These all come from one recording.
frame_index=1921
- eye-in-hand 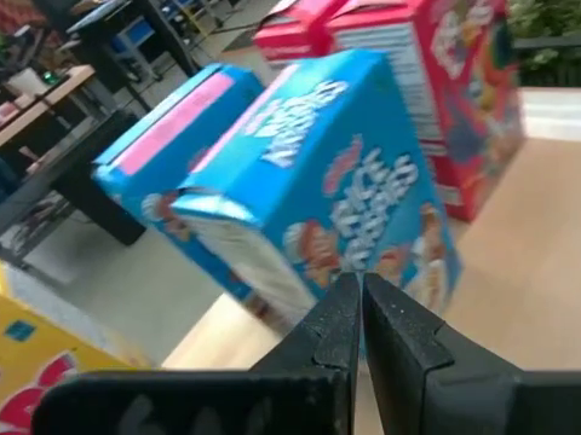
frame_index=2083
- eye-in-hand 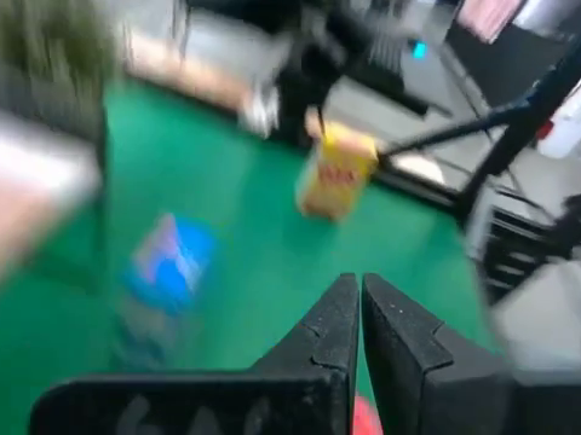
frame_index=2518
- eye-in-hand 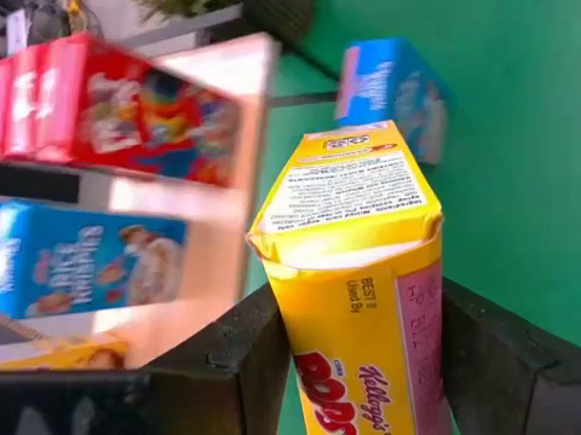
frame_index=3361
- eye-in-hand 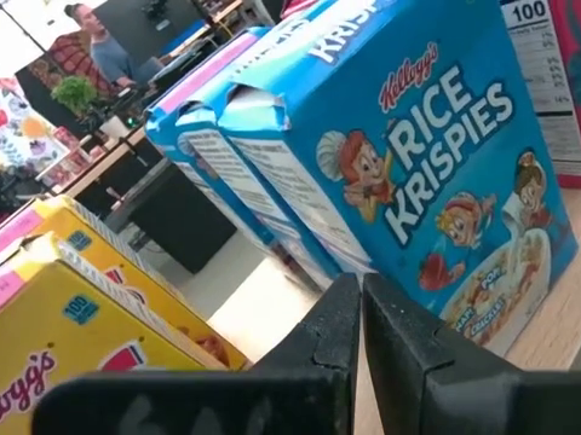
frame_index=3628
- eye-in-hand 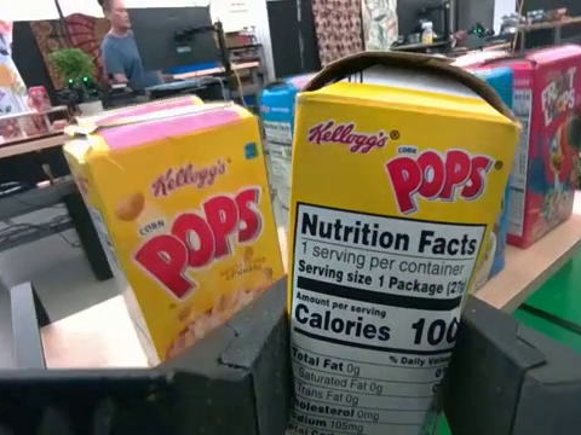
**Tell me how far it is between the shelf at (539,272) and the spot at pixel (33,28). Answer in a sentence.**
The distance separating the shelf at (539,272) and the spot at pixel (33,28) is roughly 4.30 m.

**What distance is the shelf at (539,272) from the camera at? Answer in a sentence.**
Relative to the camera, the shelf at (539,272) sits at a depth of 0.23 m.

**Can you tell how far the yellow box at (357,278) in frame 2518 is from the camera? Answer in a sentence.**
Relative to the camera, the yellow box at (357,278) in frame 2518 sits at a depth of 0.07 m.

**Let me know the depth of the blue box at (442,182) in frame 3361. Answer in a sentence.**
The blue box at (442,182) in frame 3361 is at a depth of 0.10 m.

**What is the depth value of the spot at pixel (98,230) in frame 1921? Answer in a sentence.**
The spot at pixel (98,230) in frame 1921 lies at roughly 2.73 m from the camera.

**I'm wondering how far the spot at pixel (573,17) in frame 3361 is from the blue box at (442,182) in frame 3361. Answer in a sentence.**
Between the blue box at (442,182) in frame 3361 and the spot at pixel (573,17) in frame 3361, the distance is 0.08 m.

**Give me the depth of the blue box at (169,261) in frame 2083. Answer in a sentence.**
The camera is separated from the blue box at (169,261) in frame 2083 by 0.28 m.

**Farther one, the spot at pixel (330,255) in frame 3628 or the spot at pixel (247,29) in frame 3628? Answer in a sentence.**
Of the spot at pixel (330,255) in frame 3628 and the spot at pixel (247,29) in frame 3628, the more distant from the viewpoint is the spot at pixel (247,29) in frame 3628.

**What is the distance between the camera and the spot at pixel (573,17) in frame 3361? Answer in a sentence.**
Along the camera's viewing axis, the spot at pixel (573,17) in frame 3361 is 0.13 m out.

